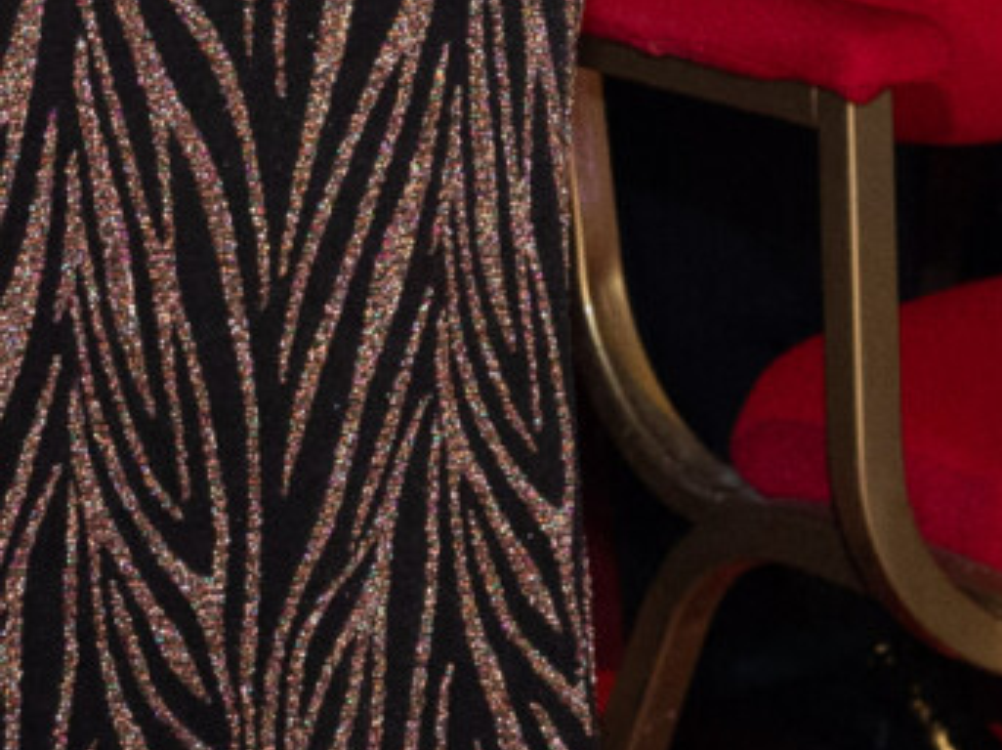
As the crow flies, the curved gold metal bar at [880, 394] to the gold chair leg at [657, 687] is 0.37 m.
